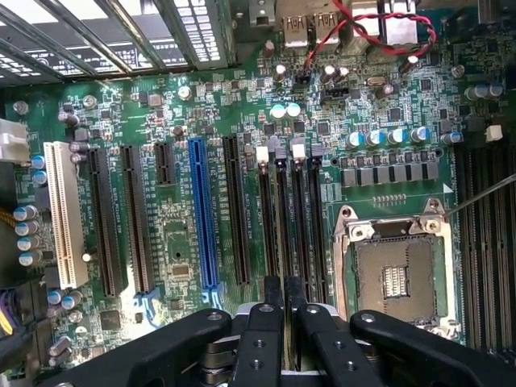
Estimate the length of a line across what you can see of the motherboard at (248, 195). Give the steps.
Physical span ≈ 27.1 cm
Opposite edges: (25, 209), (457, 182)
Span in the image = √((457 − 25)² + (209 − 182)²) = 433 px
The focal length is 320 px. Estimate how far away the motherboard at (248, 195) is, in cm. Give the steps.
Depth = focal length × physical span / span in the image = 320 × 27.1 / 433 = 20.0 cm
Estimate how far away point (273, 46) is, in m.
0.18
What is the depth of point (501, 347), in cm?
20.6
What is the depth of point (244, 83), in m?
0.20
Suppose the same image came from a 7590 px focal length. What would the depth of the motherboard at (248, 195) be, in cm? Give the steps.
Depth = focal length × physical span / span in the image = 7590 × 27.1 / 433 = 475.0 cm
